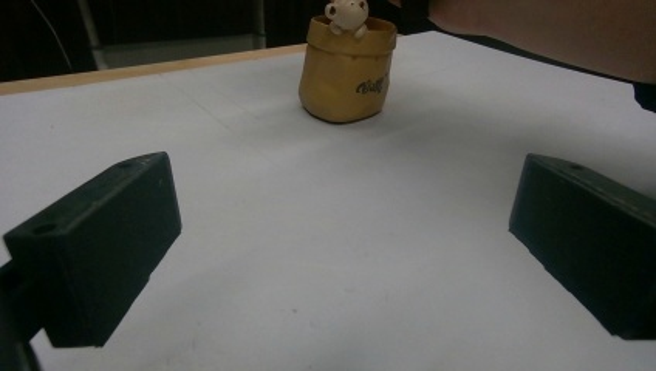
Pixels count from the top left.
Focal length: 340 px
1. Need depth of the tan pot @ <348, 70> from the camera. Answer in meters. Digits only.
0.277
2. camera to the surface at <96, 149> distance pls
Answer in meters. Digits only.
0.241
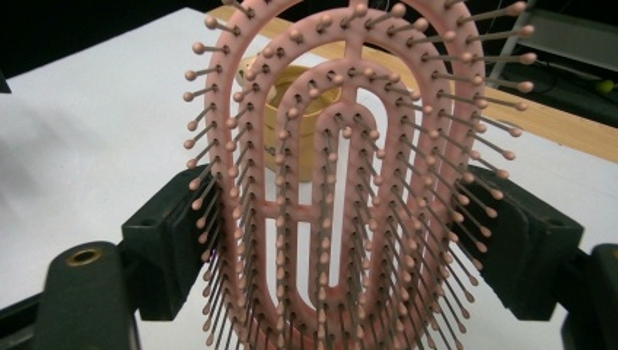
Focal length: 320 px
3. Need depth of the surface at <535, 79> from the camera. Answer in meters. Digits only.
1.668
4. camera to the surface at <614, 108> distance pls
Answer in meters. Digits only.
1.509
